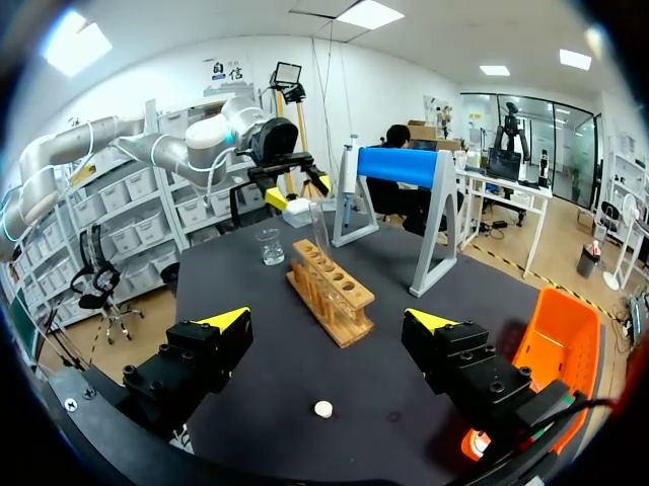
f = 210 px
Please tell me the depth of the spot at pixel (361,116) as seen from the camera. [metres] 2.82 m
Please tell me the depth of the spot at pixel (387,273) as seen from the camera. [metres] 0.47 m
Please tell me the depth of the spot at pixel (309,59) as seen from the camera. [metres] 2.11 m
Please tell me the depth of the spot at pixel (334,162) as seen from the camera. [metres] 2.84 m
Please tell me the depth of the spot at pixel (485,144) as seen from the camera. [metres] 3.77 m
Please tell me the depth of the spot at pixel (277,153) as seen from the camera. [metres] 0.37 m
